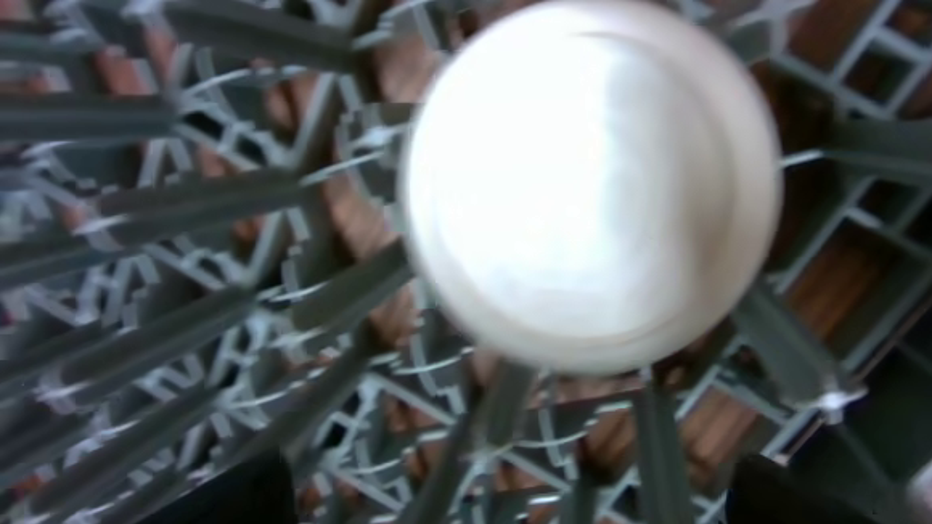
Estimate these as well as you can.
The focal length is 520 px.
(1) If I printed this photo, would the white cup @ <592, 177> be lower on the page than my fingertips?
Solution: no
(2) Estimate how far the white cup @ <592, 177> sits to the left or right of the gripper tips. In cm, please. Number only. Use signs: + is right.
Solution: 1.2
